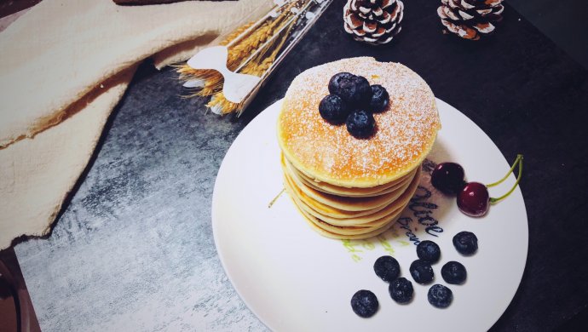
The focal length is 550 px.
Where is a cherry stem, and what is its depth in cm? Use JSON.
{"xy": [515, 183], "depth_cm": 29.7}
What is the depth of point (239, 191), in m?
0.310
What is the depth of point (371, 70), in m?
0.285
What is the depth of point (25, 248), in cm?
32.2
